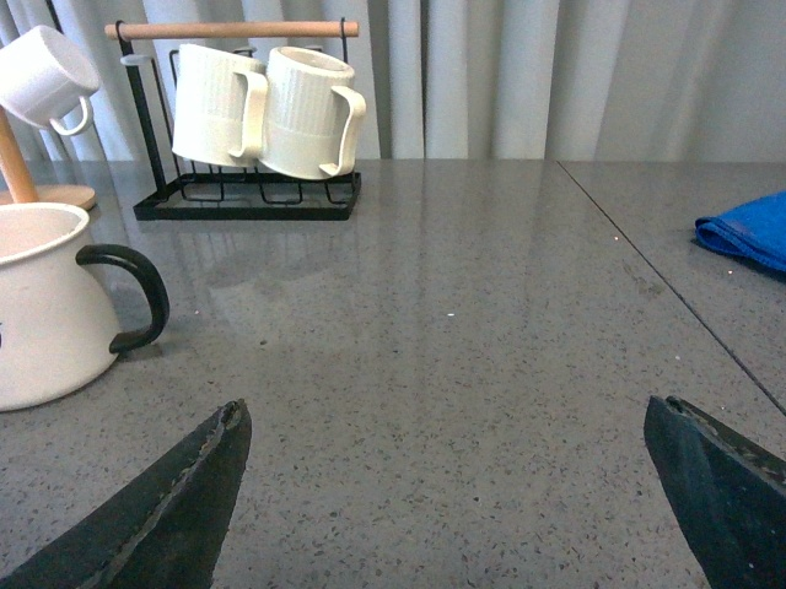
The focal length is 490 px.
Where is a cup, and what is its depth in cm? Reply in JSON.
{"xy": [49, 313], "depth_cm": 24.2}
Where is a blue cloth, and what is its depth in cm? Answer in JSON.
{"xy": [743, 226], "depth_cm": 40.4}
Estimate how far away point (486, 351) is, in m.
0.300
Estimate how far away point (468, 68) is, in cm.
66.5
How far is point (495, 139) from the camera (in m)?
0.712
